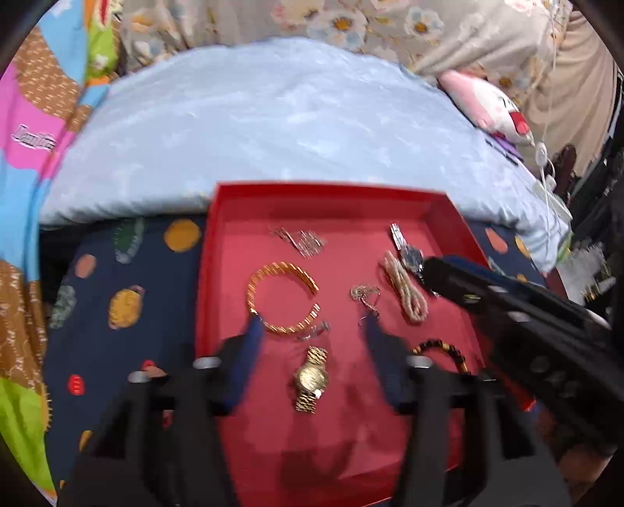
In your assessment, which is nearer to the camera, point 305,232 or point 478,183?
point 305,232

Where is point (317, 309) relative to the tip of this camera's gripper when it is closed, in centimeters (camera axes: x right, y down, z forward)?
(0.5, 1.0, 5.6)

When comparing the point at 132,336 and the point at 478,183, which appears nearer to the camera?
the point at 132,336

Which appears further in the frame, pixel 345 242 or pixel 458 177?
pixel 458 177

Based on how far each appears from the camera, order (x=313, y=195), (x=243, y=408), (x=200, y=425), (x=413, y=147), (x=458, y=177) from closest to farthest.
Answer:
(x=200, y=425), (x=243, y=408), (x=313, y=195), (x=458, y=177), (x=413, y=147)

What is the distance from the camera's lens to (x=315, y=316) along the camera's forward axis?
0.183 m

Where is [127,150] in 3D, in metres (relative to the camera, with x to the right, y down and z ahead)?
(-0.232, -0.130, 0.214)

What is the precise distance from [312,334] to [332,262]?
2.73 inches

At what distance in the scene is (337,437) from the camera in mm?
131

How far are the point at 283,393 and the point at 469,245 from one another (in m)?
0.215

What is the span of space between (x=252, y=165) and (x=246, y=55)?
645 mm

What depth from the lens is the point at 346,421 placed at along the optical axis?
138 millimetres

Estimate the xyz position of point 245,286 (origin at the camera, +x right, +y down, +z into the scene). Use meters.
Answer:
(-0.054, 0.027, 0.188)

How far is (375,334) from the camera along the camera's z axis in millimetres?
101

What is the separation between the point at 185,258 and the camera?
7.65 inches

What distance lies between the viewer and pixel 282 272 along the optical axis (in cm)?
20.1

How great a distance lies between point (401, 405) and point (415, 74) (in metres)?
1.100

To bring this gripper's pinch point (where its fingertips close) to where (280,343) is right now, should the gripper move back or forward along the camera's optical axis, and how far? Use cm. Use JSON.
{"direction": "forward", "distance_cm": 3.6}

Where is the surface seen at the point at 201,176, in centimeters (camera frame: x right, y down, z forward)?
(-10.8, -7.5, 20.7)

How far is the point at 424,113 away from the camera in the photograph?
19.07 inches

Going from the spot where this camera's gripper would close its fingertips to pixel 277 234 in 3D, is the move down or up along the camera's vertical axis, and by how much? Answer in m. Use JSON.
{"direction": "up", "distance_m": 0.052}

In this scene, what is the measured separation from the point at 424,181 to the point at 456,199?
50mm

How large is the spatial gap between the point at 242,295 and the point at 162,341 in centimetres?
7.6

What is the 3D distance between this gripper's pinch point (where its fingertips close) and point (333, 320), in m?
0.058

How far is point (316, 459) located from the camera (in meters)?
0.119

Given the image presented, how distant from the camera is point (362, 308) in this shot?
0.194m

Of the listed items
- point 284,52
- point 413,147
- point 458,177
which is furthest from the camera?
point 284,52
